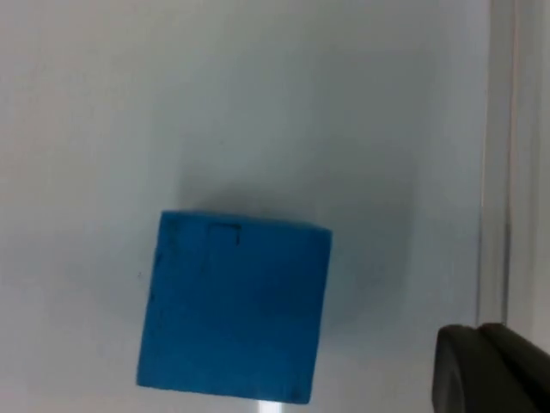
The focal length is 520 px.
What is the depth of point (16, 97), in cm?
19.5
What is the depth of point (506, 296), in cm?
19.3
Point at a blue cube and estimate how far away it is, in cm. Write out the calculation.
Pixel: (233, 305)
Edges: (222, 395), (246, 217)
Span in pixels = sqrt((246 - 222)^2 + (395 - 217)^2) = 180 px
Real span ≈ 4.8 cm
Depth = focal length * real span / span in pixels = 520 * 4.8 / 180 = 13.9 cm
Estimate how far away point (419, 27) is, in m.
0.194
